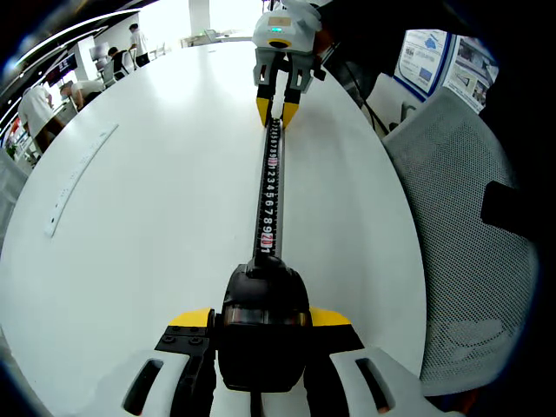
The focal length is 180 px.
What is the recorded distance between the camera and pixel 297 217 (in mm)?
192

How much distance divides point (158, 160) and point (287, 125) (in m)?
0.210

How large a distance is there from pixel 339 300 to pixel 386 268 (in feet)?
0.226

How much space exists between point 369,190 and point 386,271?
0.357 feet

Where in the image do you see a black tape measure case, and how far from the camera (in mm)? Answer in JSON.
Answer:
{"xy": [261, 324], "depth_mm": 68}

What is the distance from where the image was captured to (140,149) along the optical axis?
239 mm

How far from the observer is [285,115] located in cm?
24.5

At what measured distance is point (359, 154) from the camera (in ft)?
0.832

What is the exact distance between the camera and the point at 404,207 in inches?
8.31

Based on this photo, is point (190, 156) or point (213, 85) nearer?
point (190, 156)

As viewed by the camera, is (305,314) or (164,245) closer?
(305,314)

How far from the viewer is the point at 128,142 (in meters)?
0.251

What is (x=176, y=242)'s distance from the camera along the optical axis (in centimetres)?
17.1

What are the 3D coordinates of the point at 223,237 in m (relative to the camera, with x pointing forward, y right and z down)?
(0.177, -0.045, 0.017)

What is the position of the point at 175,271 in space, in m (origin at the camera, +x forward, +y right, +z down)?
(0.157, -0.091, 0.049)

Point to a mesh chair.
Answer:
(469, 226)

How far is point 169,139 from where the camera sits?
0.818 feet

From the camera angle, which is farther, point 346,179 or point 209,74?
point 209,74

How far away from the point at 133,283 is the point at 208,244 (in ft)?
0.316
